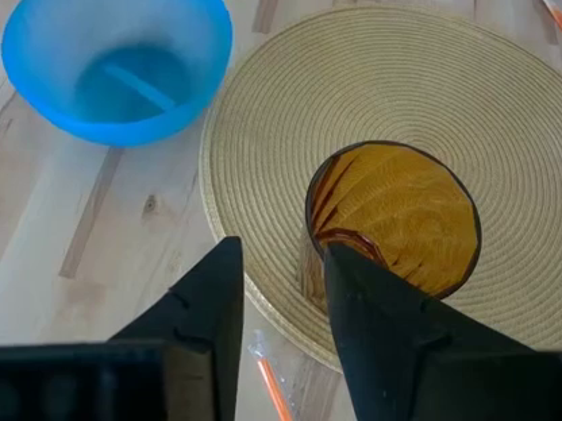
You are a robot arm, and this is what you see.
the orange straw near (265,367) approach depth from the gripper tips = 16.1 centimetres.
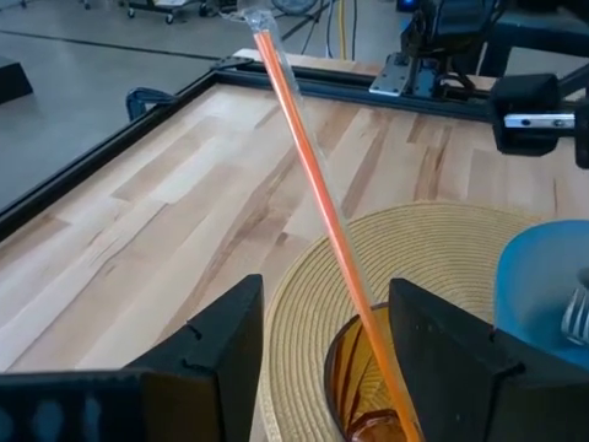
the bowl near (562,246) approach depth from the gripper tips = 20.9 centimetres.
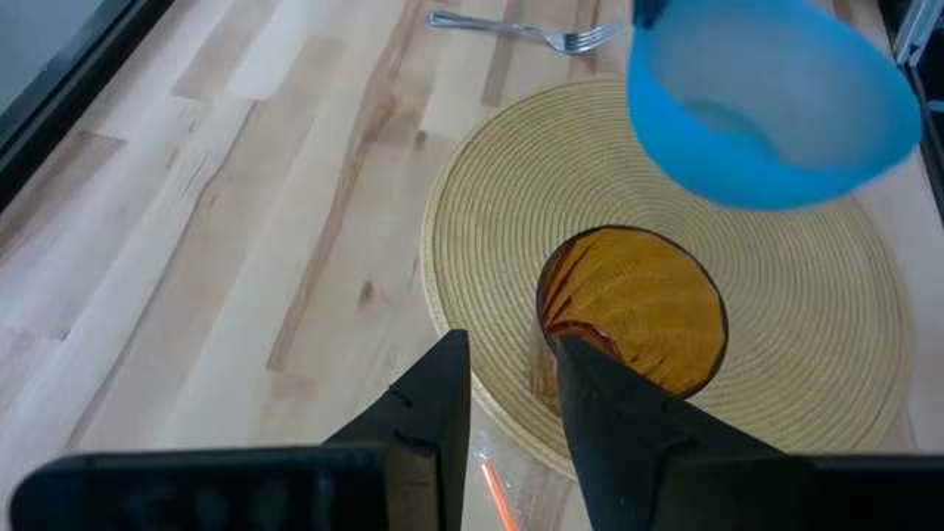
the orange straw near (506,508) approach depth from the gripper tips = 14.5 centimetres.
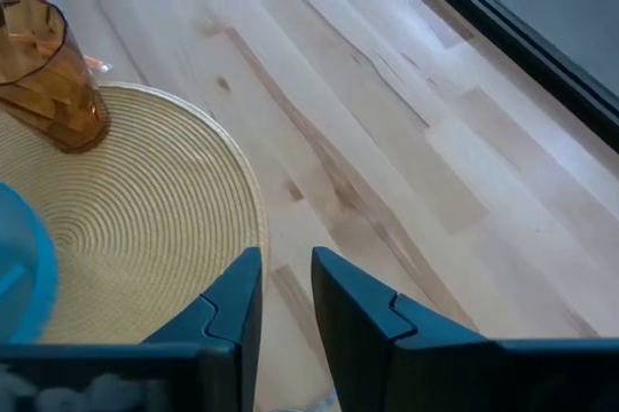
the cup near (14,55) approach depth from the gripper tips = 22.6 centimetres.
